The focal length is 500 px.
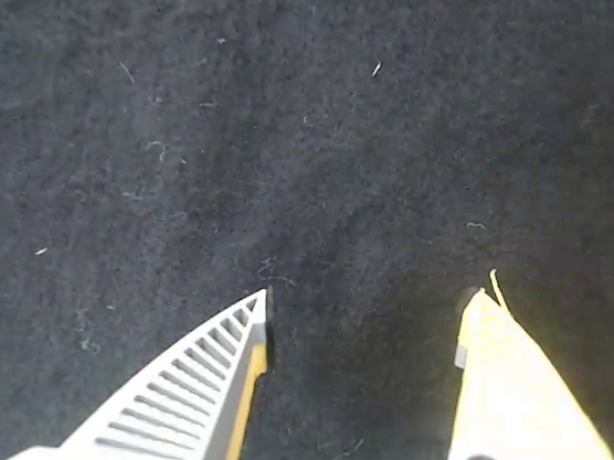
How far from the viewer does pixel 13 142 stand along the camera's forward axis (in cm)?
15.0

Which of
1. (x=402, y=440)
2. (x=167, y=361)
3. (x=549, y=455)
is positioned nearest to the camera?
(x=549, y=455)

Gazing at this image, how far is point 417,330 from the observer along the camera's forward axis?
0.140 metres

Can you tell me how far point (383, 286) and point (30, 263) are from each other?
103 mm

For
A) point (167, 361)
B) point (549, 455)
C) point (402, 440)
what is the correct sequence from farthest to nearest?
1. point (402, 440)
2. point (167, 361)
3. point (549, 455)

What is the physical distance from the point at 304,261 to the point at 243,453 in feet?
0.182

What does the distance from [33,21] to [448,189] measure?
0.133 metres

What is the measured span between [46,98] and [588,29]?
159 mm

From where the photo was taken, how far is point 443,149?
0.470 ft

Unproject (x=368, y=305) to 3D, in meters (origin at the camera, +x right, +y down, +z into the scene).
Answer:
(0.017, 0.021, 0.141)

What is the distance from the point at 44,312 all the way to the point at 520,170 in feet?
0.464

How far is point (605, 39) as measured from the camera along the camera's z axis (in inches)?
5.68

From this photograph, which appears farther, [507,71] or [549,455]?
[507,71]

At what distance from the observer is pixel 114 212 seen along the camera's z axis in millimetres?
145

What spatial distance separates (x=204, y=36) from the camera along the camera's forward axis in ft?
0.487

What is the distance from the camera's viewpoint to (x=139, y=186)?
0.475 feet

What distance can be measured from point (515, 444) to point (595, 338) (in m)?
0.076

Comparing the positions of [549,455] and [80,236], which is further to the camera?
[80,236]

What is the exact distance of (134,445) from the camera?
7.9 centimetres

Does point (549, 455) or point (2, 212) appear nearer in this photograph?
point (549, 455)

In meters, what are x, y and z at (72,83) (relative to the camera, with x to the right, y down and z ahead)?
(-0.070, -0.044, 0.149)

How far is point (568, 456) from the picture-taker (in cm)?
7.5

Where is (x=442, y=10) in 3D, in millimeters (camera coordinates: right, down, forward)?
(39, -64, 147)
